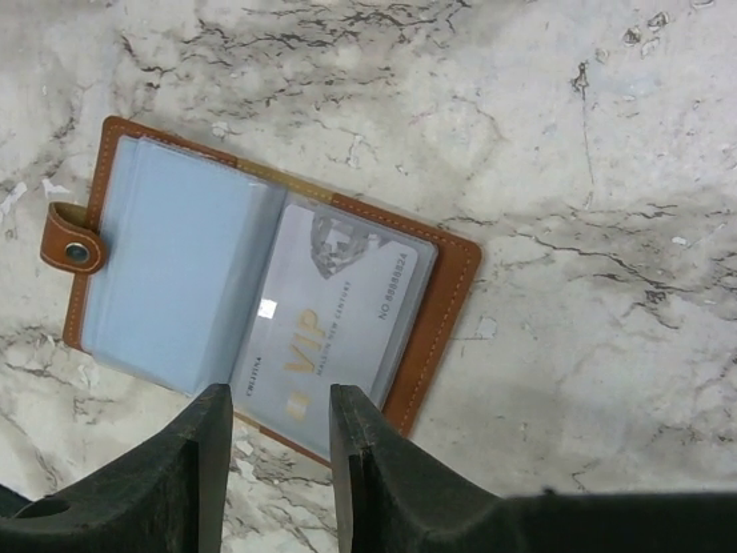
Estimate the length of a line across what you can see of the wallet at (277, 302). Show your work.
Physical span: about 17.2 cm
Opposite edges: (50, 209), (437, 368)
Apparent span = sqrt((437 - 50)^2 + (368 - 209)^2) = 418 px
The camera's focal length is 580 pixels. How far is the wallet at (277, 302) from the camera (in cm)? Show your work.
Depth = focal length * physical span / apparent span = 580 * 17.2 / 418 = 23.9 cm
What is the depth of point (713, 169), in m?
0.168
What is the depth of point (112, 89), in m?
0.252
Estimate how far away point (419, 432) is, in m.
0.221
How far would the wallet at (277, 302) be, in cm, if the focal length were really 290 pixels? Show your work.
Depth = focal length * physical span / apparent span = 290 * 17.2 / 418 = 11.9 cm
